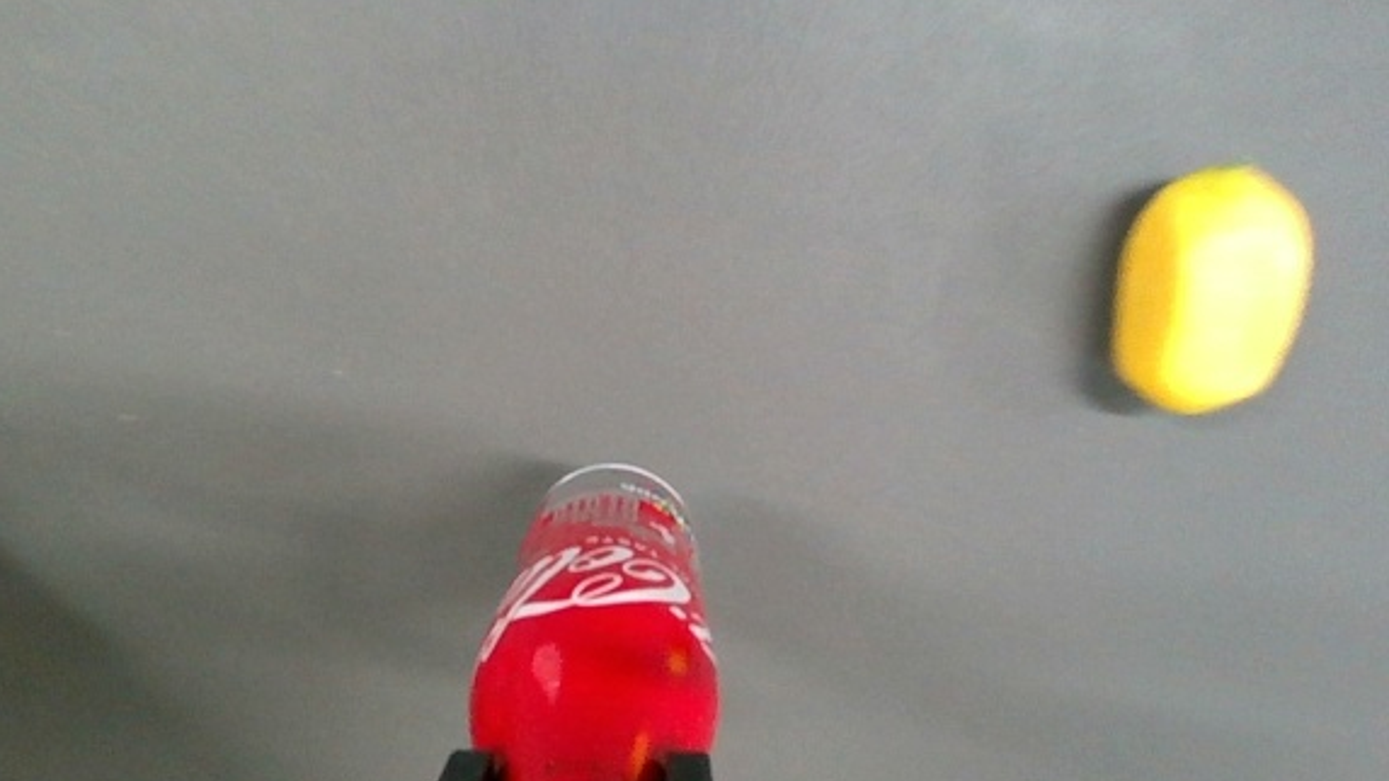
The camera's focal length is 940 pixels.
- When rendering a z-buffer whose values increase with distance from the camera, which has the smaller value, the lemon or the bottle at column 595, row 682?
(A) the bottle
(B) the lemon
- A
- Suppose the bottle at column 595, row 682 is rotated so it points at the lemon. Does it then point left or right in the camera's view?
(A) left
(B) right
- B
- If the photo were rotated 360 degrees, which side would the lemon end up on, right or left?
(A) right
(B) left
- A
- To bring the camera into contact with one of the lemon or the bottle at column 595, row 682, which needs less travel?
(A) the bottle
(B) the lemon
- A
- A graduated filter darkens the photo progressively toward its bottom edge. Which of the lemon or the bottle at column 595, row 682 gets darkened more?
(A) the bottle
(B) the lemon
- A
